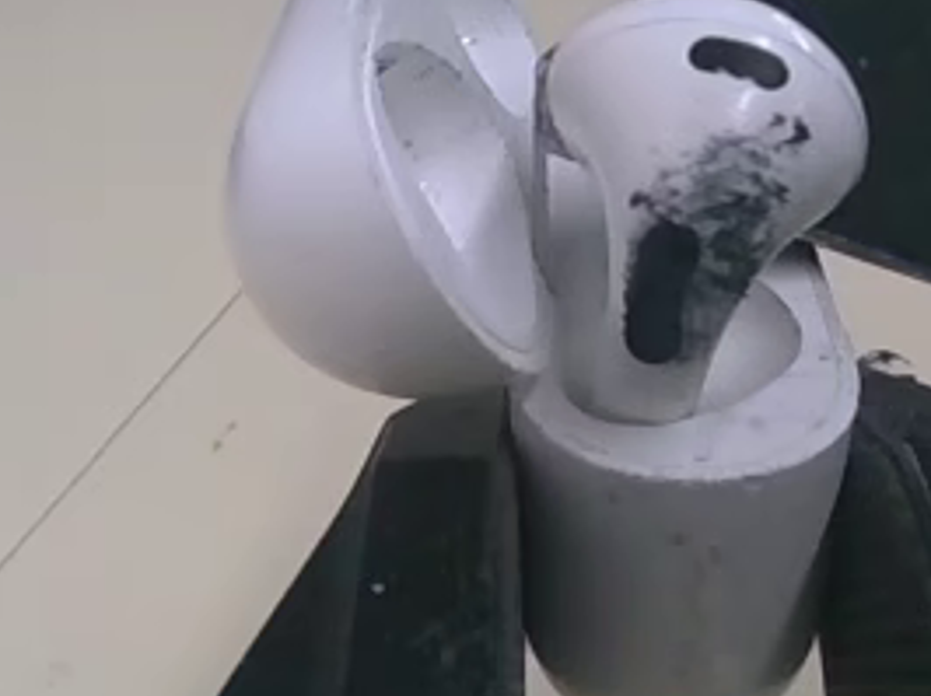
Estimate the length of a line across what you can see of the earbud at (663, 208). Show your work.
True size ~ 1.7 cm
Endpoints: (540, 208), (831, 208)
Size in the image = 831 - 540 = 291 px
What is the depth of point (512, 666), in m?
0.067
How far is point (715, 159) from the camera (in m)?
0.071
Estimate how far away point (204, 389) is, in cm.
31.9
